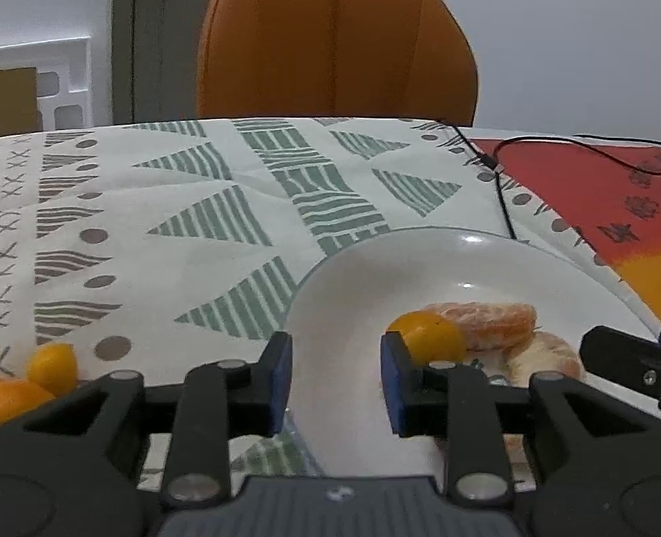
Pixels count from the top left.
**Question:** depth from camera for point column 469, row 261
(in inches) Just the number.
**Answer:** 11.0

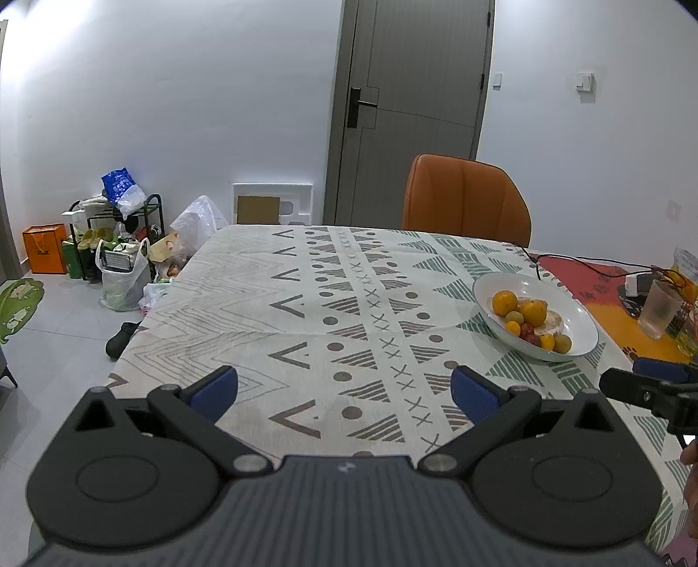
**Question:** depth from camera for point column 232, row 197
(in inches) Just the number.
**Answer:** 68.7

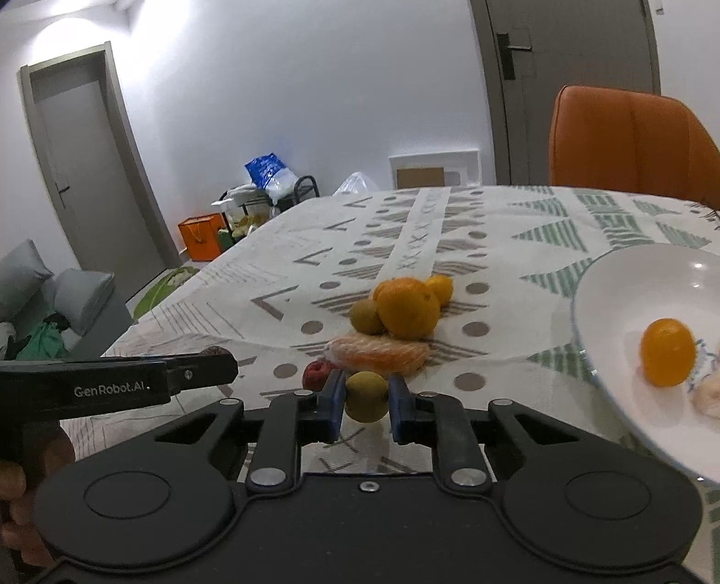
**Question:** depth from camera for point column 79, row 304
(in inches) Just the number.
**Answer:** 42.5

